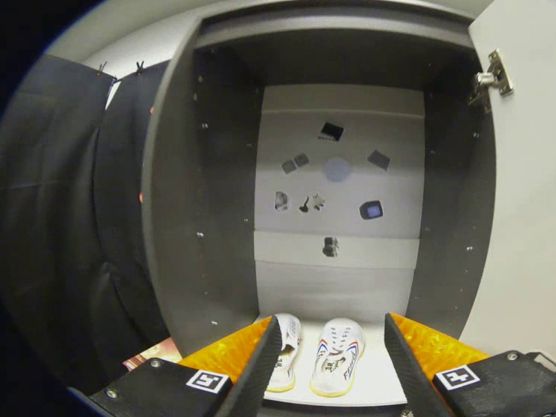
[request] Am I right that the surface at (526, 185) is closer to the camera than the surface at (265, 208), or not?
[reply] Yes.
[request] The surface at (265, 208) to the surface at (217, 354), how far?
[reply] Around 39.5cm.
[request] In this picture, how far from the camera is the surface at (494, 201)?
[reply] Around 16.5cm.
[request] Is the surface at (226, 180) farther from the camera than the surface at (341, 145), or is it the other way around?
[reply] The surface at (341, 145).
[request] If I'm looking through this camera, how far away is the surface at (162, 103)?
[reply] Around 22.5cm.
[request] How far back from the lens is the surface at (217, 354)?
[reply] Around 10.0cm.
